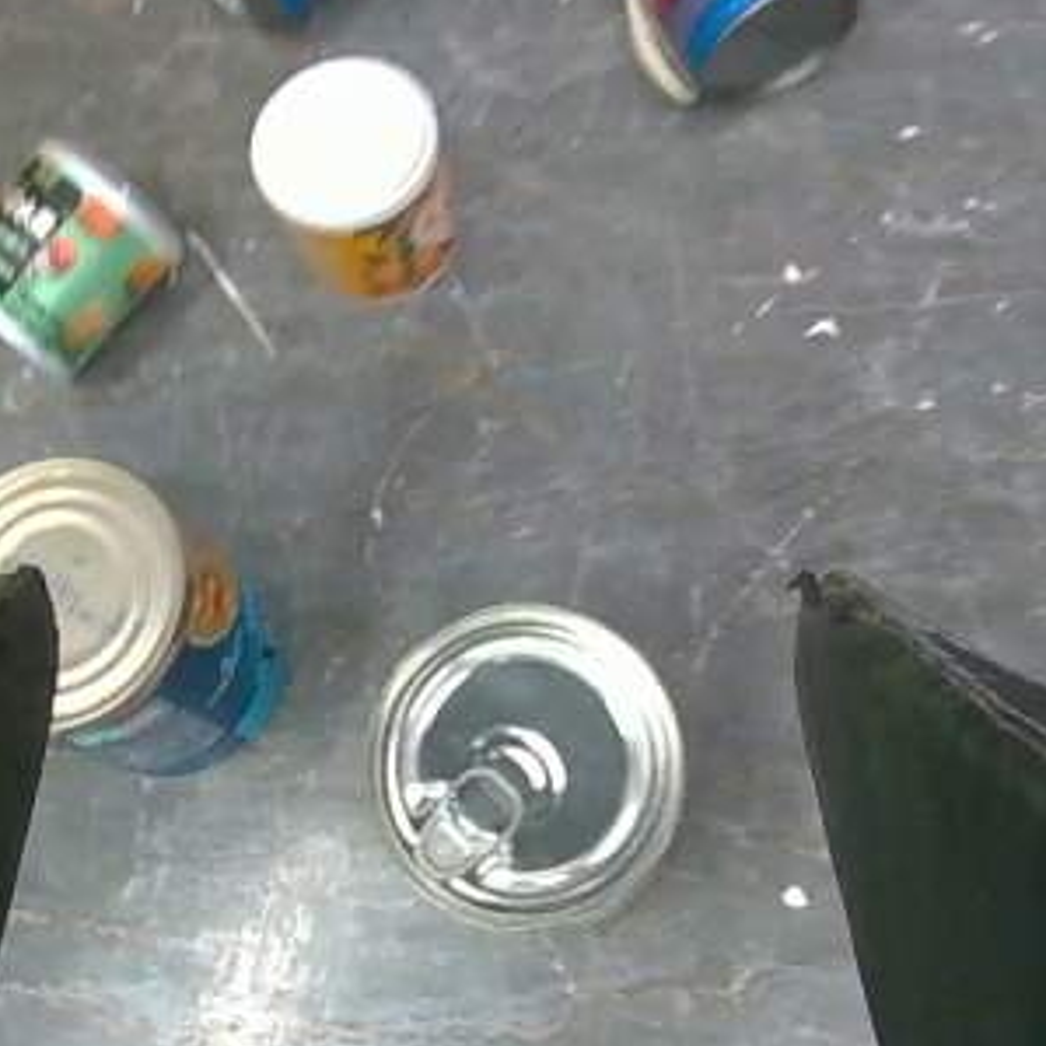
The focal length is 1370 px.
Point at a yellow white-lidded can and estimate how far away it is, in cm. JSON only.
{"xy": [348, 155], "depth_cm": 47.7}
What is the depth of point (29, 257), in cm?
49.6
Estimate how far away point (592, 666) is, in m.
0.367
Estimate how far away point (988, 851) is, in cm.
9.9
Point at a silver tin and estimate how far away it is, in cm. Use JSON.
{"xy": [75, 516], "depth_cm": 40.4}
